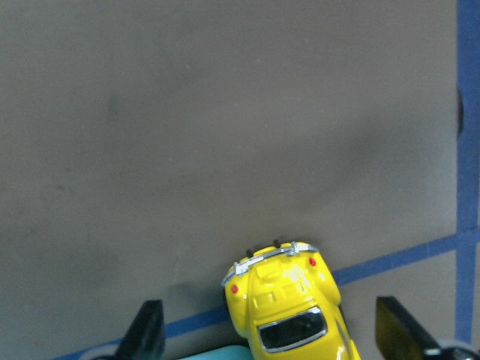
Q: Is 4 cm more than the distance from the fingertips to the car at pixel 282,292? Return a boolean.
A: true
